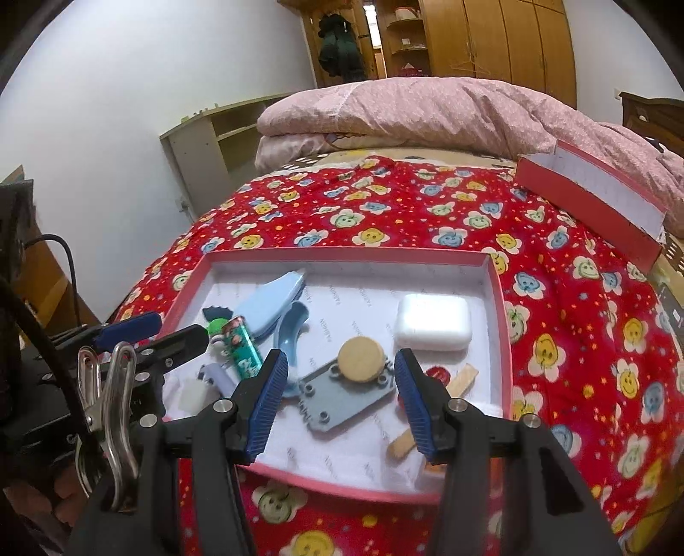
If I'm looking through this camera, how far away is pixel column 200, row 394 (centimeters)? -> 16.3 cm or so.
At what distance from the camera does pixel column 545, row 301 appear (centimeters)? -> Estimated at 18.0 cm.
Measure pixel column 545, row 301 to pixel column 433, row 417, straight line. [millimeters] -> Straight line: 186 mm.
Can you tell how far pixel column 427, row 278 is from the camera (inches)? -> Maybe 8.4 in.
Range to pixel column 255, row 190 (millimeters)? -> I'd estimate 511 mm.
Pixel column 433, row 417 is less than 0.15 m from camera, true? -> yes
